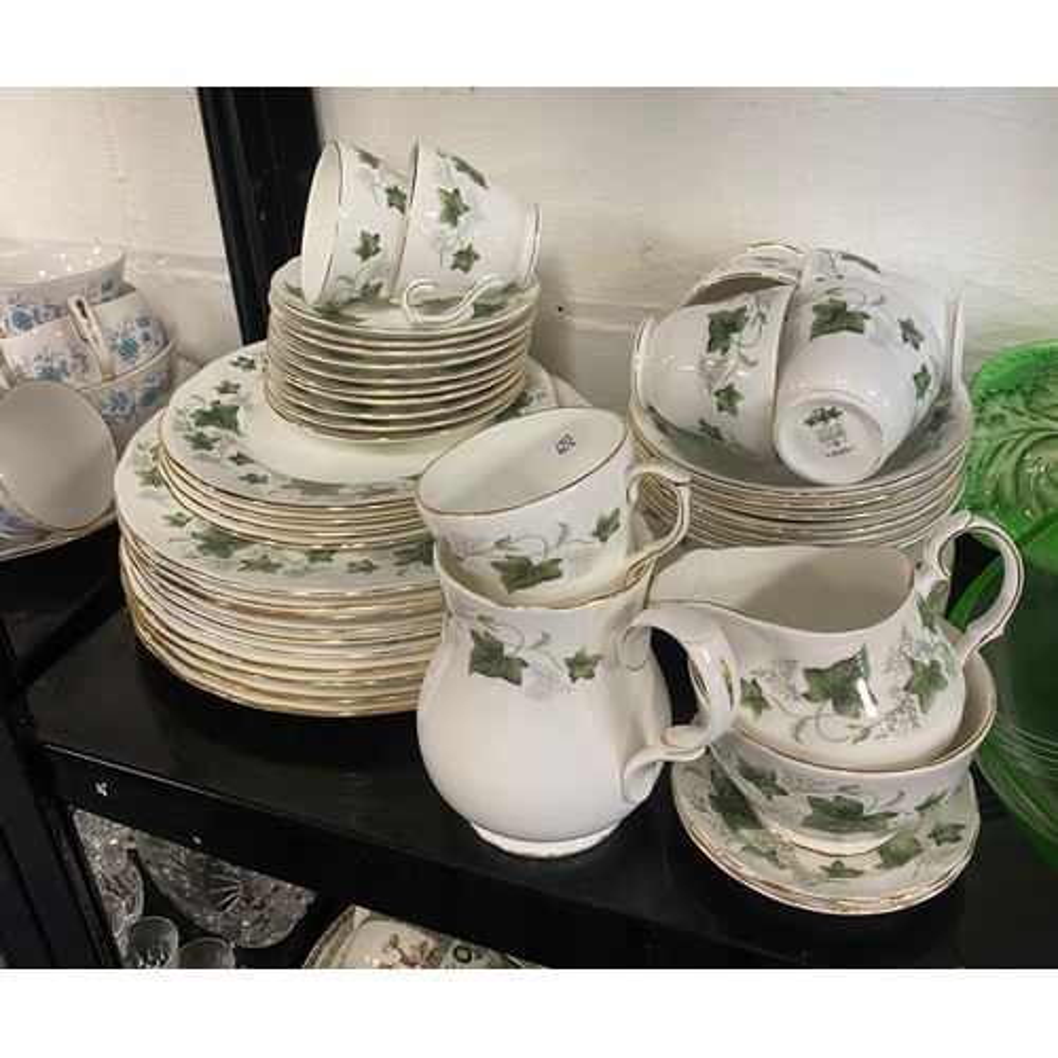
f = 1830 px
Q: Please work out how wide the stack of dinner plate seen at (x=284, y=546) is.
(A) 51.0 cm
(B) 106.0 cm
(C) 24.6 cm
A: C
